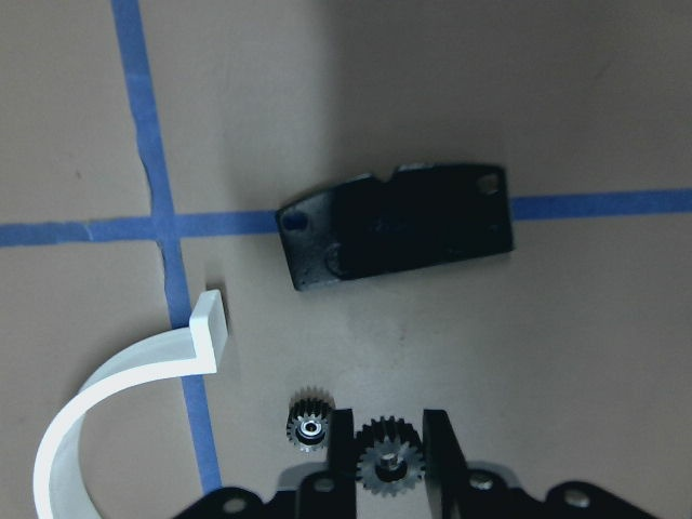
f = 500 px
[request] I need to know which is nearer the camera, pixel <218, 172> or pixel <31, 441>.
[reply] Pixel <218, 172>
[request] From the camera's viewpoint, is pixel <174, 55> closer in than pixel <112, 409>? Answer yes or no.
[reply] Yes
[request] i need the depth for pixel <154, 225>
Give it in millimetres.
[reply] Around 206 millimetres
